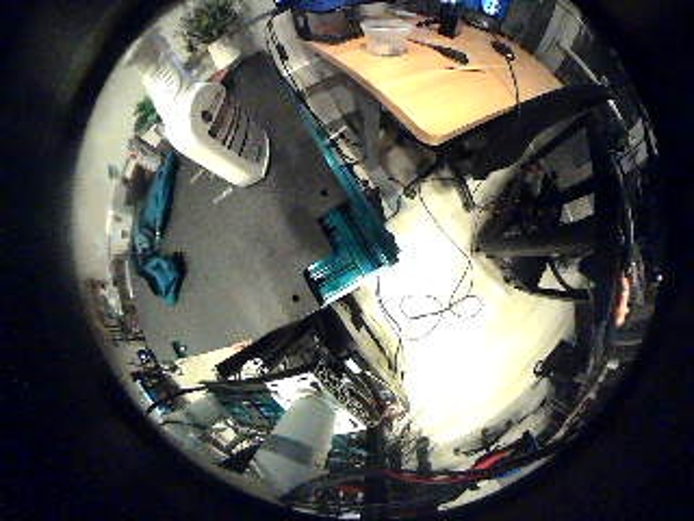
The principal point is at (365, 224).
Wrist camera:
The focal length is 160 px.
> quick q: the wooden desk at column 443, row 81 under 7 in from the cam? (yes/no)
no
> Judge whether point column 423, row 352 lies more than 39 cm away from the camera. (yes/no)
yes
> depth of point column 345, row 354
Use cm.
54.9
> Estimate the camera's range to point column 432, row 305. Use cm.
87.7
